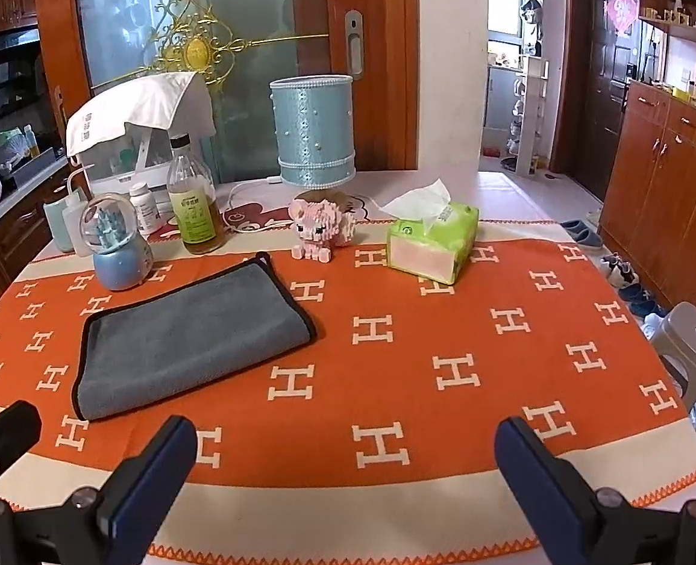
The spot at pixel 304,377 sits 0.38 metres from the camera.
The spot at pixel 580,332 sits 0.41 metres from the camera.
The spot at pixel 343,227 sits 0.54 metres from the camera.
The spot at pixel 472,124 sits 0.79 metres from the camera.
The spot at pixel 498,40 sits 2.81 metres from the camera.
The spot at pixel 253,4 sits 0.63 metres from the camera.
